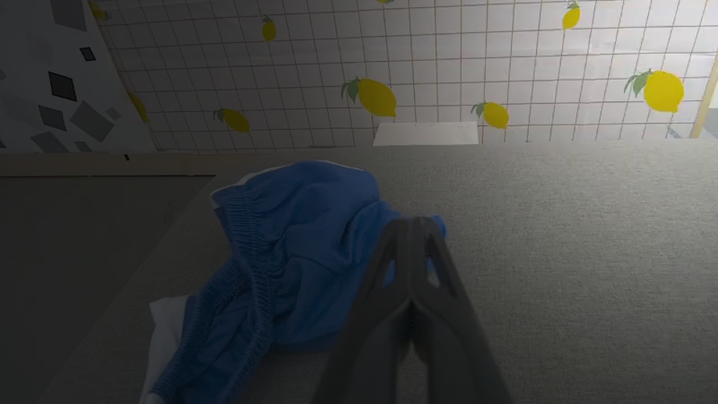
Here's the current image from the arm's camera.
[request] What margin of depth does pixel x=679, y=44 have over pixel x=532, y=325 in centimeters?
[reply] 51.5
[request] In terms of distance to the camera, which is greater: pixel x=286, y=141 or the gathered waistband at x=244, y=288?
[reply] pixel x=286, y=141
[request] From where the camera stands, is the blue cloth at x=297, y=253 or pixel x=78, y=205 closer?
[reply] blue cloth at x=297, y=253
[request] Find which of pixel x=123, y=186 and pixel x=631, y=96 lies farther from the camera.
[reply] pixel x=123, y=186
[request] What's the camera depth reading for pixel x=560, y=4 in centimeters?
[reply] 77.5
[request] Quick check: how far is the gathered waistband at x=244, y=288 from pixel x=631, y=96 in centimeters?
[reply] 89.1
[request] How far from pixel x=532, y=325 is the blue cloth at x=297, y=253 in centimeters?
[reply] 14.4
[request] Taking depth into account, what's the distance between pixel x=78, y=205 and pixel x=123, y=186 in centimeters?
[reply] 11.3
